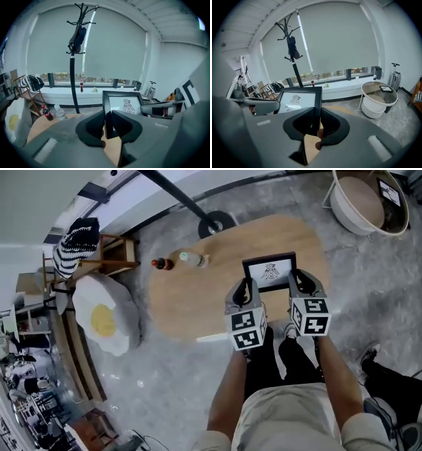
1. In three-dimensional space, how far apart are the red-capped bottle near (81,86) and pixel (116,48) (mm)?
1086mm
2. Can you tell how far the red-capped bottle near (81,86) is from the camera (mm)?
892mm
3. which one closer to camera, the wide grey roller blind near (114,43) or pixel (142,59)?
The wide grey roller blind near (114,43)
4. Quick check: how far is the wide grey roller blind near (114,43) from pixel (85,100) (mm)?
1380mm
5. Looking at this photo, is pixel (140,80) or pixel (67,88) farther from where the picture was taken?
Pixel (140,80)
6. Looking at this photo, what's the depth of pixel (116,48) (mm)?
926mm
